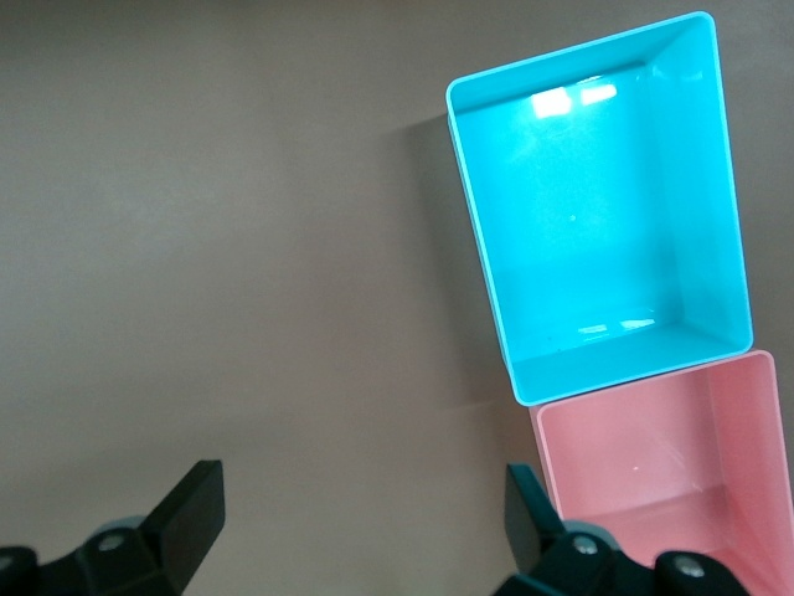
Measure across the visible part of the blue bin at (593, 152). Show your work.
Real size ~ 31.7 cm
Edge pixels: (575, 47), (651, 374)
Size in pixels = sqrt((651 - 575)**2 + (374 - 47)**2) = 336 px
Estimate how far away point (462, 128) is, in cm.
52.7
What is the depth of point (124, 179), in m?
0.54
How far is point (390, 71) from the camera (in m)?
0.52
